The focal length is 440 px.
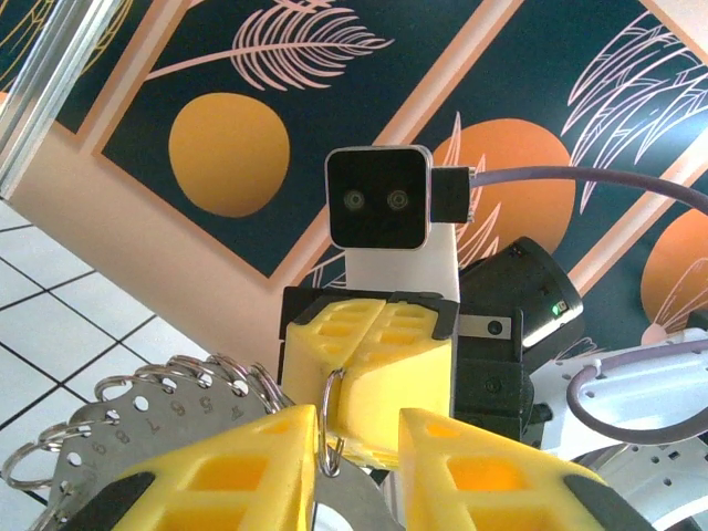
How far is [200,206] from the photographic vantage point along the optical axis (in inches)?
25.81

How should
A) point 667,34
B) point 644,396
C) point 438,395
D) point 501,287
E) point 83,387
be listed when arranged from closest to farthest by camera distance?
1. point 438,395
2. point 501,287
3. point 644,396
4. point 83,387
5. point 667,34

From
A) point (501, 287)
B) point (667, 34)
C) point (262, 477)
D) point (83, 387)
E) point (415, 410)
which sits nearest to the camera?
point (262, 477)

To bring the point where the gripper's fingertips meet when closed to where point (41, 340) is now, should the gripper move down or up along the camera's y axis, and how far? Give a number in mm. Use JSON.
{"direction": "down", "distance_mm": 40}

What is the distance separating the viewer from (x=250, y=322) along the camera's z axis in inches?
27.41

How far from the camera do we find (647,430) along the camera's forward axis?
29.0cm

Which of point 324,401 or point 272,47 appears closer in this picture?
point 324,401

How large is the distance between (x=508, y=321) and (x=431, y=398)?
0.078 metres

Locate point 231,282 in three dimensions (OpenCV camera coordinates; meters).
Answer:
(-0.187, 0.023, 0.682)

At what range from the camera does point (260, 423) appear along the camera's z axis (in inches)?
3.20

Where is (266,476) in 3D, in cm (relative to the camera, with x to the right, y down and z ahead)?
(-1.3, 3.1, 6.4)

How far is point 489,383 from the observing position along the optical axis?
0.562ft

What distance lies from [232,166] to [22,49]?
0.295m

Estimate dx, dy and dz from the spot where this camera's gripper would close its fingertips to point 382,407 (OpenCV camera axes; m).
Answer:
(0.006, 0.000, 0.013)

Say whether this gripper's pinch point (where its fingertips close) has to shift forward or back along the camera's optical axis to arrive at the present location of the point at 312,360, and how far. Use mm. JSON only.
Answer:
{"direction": "forward", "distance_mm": 21}

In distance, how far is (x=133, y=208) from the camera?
0.659 meters

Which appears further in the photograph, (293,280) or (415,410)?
(293,280)

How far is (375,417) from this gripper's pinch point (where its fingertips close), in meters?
0.013

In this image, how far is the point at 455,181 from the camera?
0.587 feet

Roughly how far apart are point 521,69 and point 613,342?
43.9 cm

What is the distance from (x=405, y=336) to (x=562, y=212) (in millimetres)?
596

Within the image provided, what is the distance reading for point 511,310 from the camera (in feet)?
0.600

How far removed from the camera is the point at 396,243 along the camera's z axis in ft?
0.606

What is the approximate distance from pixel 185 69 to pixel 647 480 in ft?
2.310

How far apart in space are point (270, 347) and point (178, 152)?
330mm

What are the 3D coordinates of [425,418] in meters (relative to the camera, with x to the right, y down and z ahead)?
(0.014, 0.029, 0.083)

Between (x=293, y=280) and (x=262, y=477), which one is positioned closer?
(x=262, y=477)
